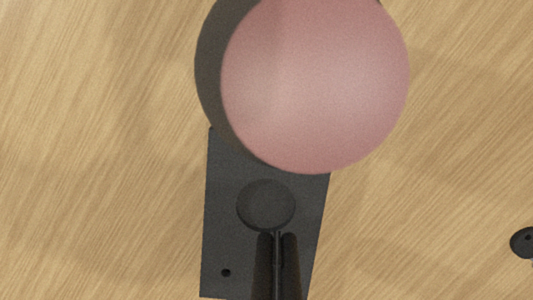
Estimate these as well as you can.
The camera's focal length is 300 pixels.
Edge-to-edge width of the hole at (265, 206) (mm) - 33 millimeters
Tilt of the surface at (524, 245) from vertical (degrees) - 90 degrees
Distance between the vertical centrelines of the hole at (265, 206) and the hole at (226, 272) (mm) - 50 millimeters
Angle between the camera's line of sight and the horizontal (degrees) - 73 degrees
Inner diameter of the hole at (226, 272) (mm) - 6 millimeters
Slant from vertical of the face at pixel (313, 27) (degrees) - 90 degrees
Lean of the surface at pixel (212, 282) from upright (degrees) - 90 degrees
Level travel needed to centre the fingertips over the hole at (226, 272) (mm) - 42 millimeters
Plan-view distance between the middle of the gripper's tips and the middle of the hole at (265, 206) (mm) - 14 millimeters
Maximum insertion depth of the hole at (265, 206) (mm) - 5 millimeters
